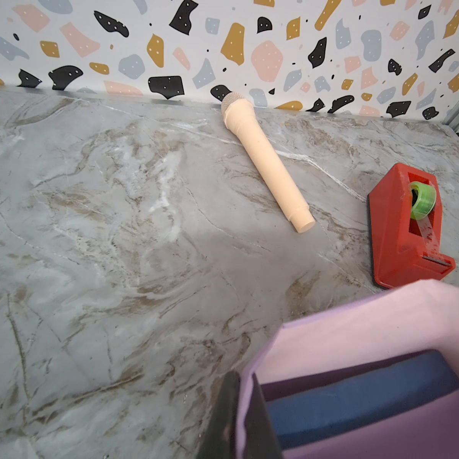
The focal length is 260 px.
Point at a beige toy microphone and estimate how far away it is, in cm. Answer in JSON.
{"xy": [264, 159], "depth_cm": 35.1}
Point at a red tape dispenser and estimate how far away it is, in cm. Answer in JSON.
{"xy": [405, 230], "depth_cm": 29.8}
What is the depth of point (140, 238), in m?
0.283
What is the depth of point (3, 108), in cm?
33.9
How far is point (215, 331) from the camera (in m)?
0.249
